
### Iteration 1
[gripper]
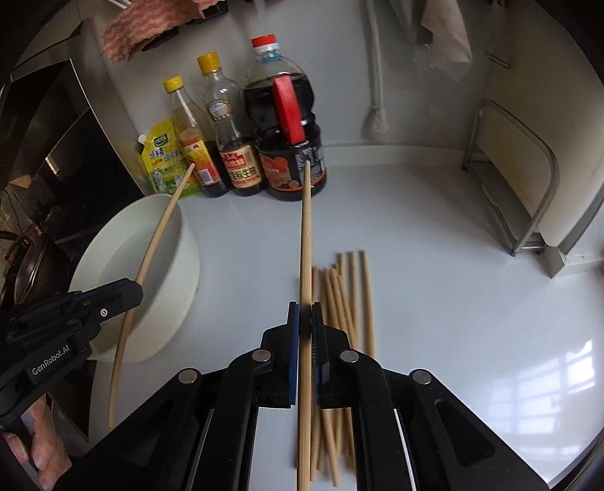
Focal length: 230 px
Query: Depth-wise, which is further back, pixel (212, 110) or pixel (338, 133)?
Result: pixel (338, 133)

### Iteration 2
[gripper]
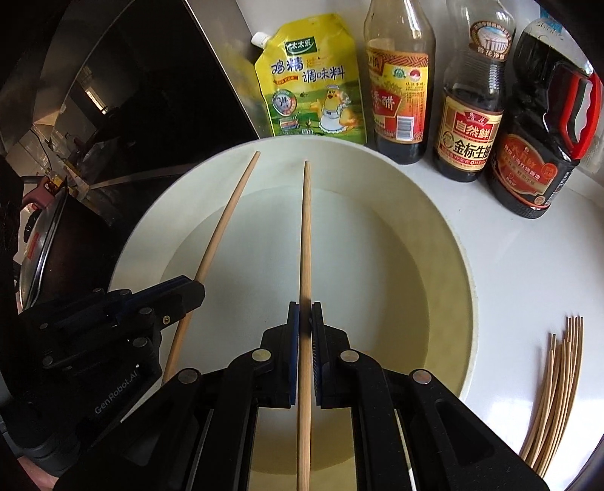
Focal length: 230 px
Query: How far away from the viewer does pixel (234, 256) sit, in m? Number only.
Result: 0.210
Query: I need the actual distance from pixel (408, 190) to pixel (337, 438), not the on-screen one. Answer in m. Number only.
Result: 0.177

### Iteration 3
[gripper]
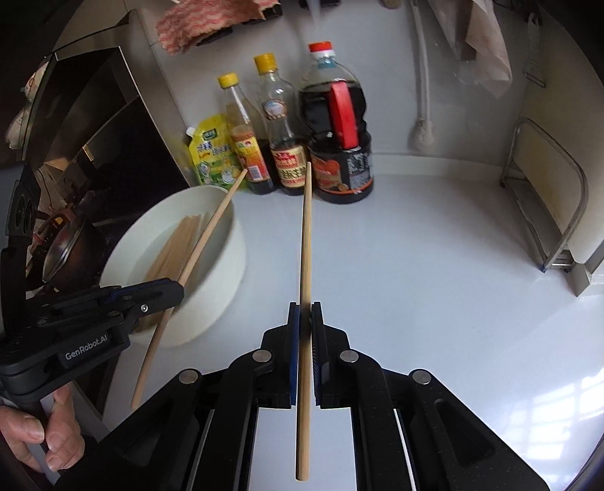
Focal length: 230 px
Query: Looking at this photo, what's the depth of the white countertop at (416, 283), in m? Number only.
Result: 0.264
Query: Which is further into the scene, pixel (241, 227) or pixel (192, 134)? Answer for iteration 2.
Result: pixel (192, 134)
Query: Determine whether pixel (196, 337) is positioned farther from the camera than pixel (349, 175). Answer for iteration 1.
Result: no
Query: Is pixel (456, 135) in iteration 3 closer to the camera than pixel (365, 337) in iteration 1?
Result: no
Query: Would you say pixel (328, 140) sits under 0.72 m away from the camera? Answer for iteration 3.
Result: yes
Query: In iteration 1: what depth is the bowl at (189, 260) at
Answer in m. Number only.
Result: 0.270
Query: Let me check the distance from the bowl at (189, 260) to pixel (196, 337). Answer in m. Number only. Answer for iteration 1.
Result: 0.098
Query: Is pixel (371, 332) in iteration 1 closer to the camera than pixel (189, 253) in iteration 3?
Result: yes
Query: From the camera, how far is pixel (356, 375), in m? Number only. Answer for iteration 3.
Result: 0.070
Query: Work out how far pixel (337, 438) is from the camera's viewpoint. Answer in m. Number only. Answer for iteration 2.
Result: 0.126
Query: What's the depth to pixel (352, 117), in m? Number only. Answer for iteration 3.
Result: 0.261
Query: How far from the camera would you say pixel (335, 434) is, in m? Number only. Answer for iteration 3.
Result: 0.181
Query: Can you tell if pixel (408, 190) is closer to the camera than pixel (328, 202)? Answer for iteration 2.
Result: yes
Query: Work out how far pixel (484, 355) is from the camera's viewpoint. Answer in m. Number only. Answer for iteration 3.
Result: 0.185
